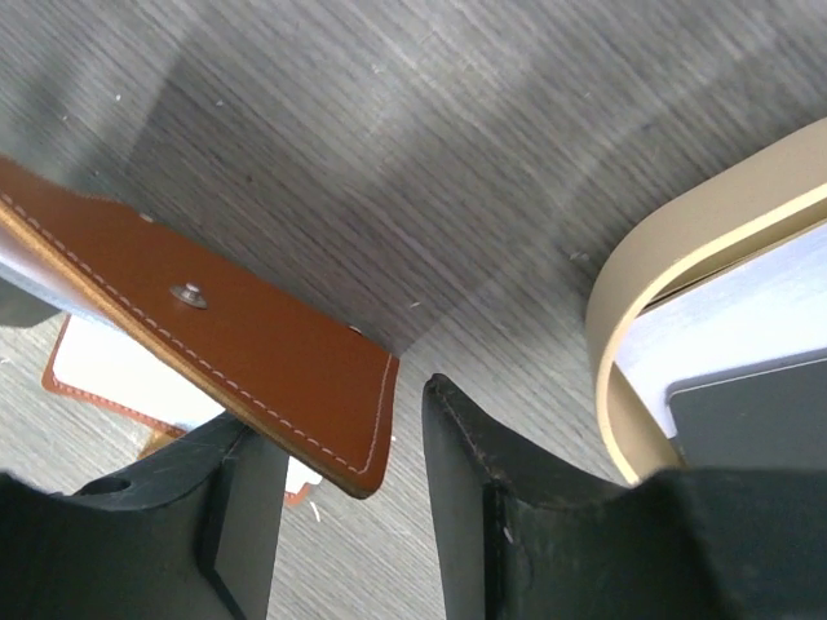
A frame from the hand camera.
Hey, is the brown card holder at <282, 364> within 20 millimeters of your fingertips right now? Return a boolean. False
